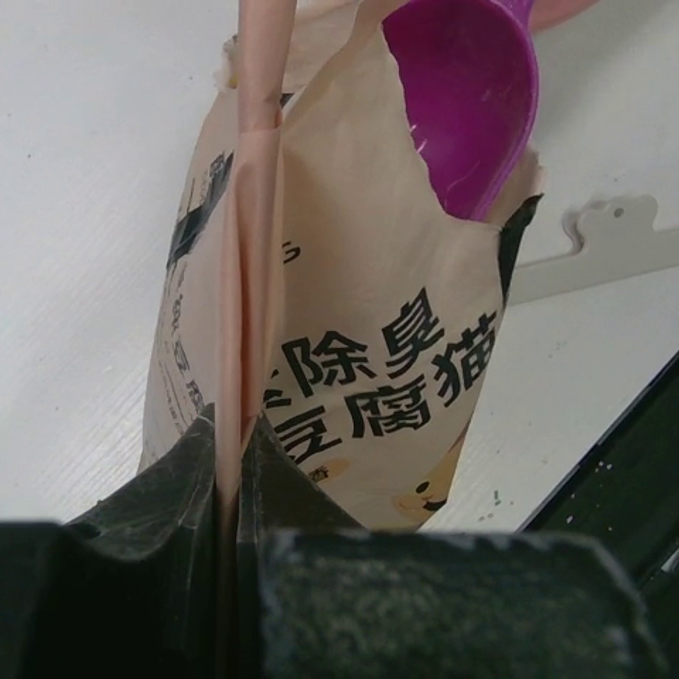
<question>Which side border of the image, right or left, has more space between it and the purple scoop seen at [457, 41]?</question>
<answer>left</answer>
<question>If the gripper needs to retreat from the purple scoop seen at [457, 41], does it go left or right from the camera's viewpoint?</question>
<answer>left</answer>
